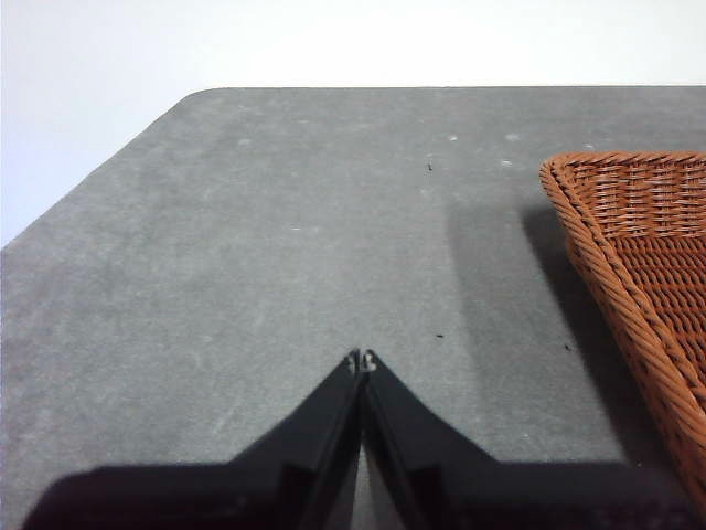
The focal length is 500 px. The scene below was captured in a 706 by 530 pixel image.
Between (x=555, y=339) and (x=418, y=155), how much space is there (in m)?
0.286

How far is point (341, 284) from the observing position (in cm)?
34.7

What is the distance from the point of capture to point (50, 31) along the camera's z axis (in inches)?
27.19

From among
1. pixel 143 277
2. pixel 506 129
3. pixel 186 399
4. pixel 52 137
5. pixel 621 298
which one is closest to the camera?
pixel 621 298

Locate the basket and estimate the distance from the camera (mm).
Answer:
(651,265), 342 mm

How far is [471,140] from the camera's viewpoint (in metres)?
0.558

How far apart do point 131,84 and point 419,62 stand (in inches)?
16.34

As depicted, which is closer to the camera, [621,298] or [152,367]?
[621,298]

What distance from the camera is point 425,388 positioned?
10.64 inches

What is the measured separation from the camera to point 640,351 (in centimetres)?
21.1

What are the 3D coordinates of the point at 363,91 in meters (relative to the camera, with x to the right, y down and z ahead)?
(0.003, -0.250, 0.719)

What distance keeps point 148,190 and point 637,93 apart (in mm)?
628

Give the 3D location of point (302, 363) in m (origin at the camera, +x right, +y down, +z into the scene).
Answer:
(-0.034, 0.056, 0.287)

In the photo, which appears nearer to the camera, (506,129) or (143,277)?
(143,277)

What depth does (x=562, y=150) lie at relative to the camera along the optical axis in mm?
529

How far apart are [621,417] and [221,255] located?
0.921 feet

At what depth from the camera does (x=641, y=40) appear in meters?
0.681

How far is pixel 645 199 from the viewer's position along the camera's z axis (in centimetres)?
36.7
